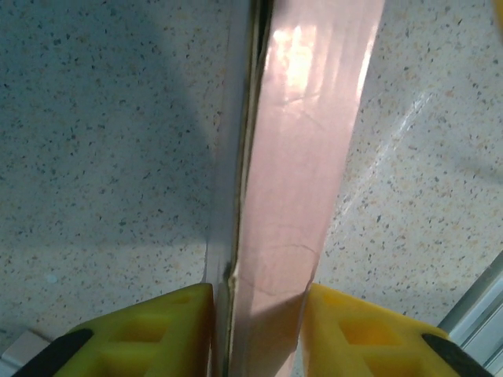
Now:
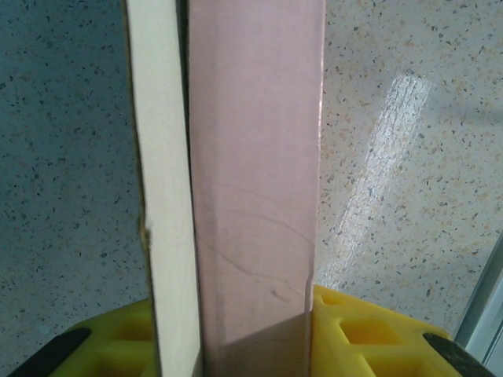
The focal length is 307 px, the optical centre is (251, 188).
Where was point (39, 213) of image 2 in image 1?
[69, 172]
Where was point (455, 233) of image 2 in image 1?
[441, 269]
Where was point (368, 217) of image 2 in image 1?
[371, 240]
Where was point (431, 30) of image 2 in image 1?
[472, 86]
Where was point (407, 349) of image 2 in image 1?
on the gripper
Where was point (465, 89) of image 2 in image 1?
[486, 147]
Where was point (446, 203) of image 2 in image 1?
[440, 242]
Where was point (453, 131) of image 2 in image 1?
[465, 181]
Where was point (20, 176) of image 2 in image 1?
[57, 133]
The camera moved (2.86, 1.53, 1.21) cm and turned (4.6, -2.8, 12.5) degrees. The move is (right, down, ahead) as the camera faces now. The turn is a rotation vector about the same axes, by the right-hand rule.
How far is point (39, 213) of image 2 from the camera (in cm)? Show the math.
Match in image 1: (69, 172)
Lens distortion: small
With the camera's turn undone = (69, 172) rotated by (-4.6, 2.8, -12.5) degrees = (91, 234)
Shift in x = 91 - 39 = 52 px
Pixels from centre = 91 - 251 = -160 px
Depth = (focal length * move right - pixels from centre * move ahead) / shift = (307 * 2.86 - (-160) * 1.21) / 52 = (878.02 - (-193.6)) / 52 = 1071.62 / 52 = 20.6 cm
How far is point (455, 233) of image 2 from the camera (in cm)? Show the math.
Match in image 1: (441, 269)
Lens distortion: small
With the camera's turn undone = (441, 269) rotated by (-4.6, 2.8, -12.5) degrees = (483, 251)
Shift in x = 483 - 455 = 28 px
Pixels from centre = 483 - 251 = 232 px
Depth = (focal length * move right - pixels from centre * move ahead) / shift = (307 * 2.86 - 232 * 1.21) / 28 = (878.02 - 280.72) / 28 = 597.3 / 28 = 21.3 cm
